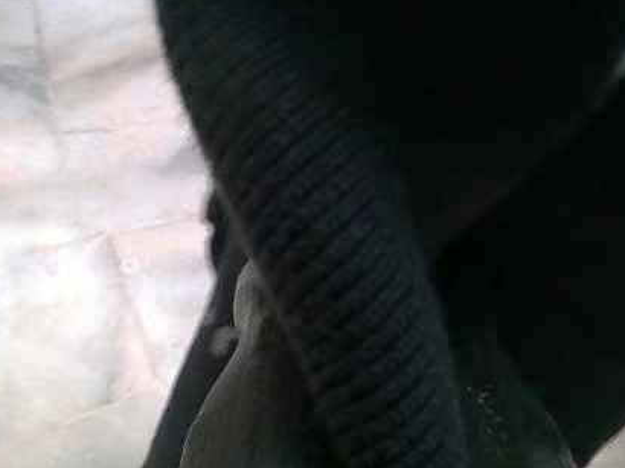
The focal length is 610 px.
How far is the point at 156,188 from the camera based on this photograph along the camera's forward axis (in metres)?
0.919

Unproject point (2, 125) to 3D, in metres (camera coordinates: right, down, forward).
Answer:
(-0.464, -0.162, 0.908)

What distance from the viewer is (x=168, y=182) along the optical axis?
928mm

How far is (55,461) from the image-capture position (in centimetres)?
71.9

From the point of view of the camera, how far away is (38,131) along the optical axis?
0.918 m

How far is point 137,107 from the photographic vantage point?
0.974m

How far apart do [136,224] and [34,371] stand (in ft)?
0.803

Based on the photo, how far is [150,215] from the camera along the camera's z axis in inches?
35.34

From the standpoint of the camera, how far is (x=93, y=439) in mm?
741

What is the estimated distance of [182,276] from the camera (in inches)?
34.03

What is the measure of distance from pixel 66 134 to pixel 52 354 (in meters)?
0.342

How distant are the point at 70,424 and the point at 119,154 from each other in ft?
1.323

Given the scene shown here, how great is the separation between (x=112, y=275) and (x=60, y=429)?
215mm

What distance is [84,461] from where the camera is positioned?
0.727m

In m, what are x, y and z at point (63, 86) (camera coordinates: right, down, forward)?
(-0.393, -0.233, 0.962)

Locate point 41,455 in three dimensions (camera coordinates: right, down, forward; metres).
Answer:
(-0.327, 0.267, 0.720)

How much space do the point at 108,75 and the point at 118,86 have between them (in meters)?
0.025
